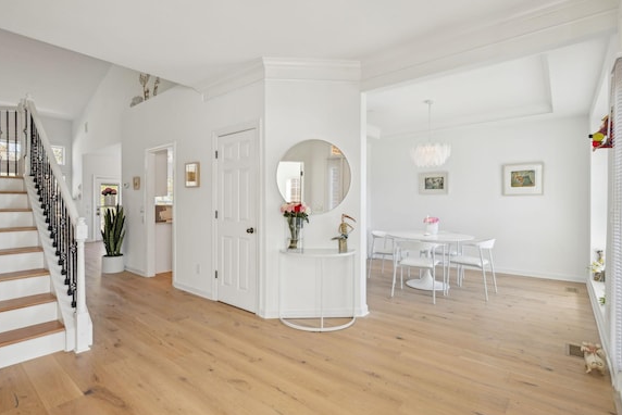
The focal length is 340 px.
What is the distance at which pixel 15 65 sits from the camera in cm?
648

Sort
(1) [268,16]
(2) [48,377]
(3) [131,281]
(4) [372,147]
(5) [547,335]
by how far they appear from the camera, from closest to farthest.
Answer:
(2) [48,377] → (1) [268,16] → (5) [547,335] → (3) [131,281] → (4) [372,147]

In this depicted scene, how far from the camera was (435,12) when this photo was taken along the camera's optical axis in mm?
2559

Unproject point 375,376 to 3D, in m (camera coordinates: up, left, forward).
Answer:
(-1.14, -0.43, 2.30)

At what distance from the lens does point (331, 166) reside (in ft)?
11.3

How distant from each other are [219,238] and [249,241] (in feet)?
1.71

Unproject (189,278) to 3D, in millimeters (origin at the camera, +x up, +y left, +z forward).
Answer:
(-920, 1571, 4288)

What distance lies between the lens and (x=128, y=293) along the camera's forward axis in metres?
4.12

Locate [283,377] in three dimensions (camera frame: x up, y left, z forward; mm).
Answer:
(-1140, 189, 2255)

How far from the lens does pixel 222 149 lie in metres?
3.85

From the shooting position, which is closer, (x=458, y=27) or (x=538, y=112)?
(x=458, y=27)

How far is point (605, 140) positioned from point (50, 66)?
893 centimetres

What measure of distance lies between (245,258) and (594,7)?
345 centimetres

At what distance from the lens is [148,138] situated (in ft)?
16.4

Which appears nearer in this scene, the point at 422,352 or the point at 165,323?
the point at 422,352

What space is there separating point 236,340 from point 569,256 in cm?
491

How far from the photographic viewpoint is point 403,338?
2947 millimetres

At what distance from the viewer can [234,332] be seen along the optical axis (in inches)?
118

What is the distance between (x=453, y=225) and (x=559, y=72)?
299cm

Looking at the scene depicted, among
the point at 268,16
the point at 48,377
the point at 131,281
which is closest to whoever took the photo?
the point at 48,377

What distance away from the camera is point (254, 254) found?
3.52 meters

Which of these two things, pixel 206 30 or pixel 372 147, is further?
pixel 372 147

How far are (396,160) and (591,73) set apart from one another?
11.0 feet
